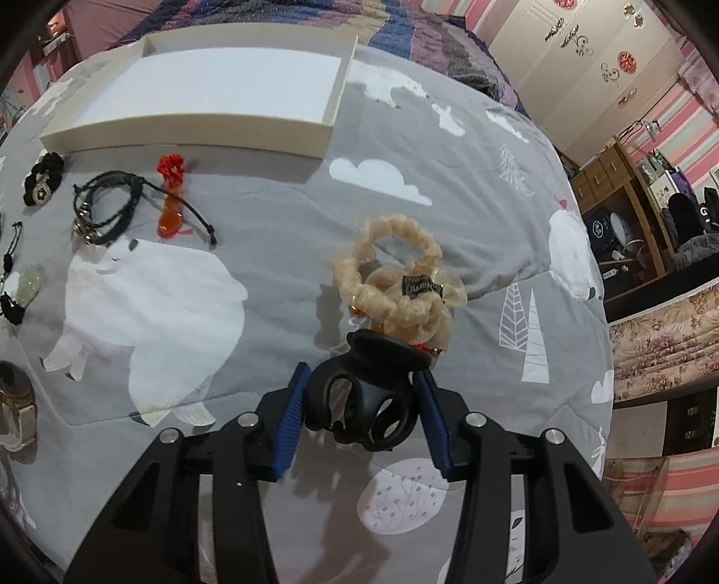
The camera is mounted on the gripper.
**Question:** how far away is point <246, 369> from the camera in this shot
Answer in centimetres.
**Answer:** 13.5

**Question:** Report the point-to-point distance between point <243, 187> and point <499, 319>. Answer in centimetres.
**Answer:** 20.7

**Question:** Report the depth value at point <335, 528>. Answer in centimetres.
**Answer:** 11.7

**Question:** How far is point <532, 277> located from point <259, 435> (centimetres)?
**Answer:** 24.1

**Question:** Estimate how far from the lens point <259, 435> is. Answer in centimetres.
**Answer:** 7.2

